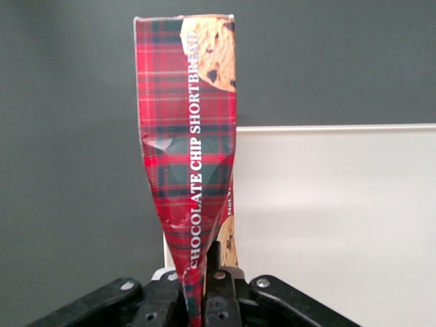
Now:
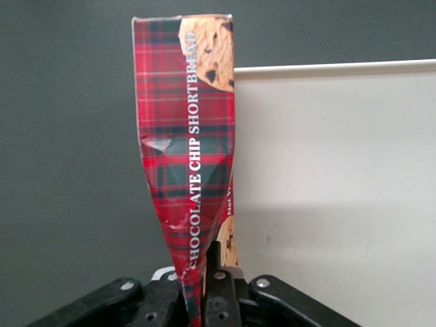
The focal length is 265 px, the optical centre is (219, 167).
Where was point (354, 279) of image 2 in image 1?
[285, 275]
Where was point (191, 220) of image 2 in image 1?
moved
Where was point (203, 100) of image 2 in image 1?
moved
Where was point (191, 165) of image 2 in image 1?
moved
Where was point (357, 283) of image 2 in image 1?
[287, 277]
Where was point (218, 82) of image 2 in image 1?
moved
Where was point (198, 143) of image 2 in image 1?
moved
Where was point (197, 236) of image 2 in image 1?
moved
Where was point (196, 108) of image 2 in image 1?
moved
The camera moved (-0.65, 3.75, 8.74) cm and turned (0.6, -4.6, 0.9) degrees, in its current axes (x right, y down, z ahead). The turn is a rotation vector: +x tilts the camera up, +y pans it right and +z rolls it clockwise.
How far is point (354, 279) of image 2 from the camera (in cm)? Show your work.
Match in image 1: (285, 275)
Lens distortion: small
With the camera's turn undone = (285, 275) rotated by (-0.6, 4.6, -0.9) degrees = (310, 280)
Parallax in x = 310 - 354 = -44 px
Pixels from centre = 310 - 219 = 91 px
Depth = (focal length * move right - pixels from centre * move ahead) / parallax = (265 * (-0.65) - 91 * 8.74) / (-44) = (-172.25 - 795.34) / (-44) = -967.59 / (-44) = 22.0 cm
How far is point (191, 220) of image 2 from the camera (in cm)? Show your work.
Match in image 1: it moved, so can't triangulate
Estimated depth ~ 9.6 cm
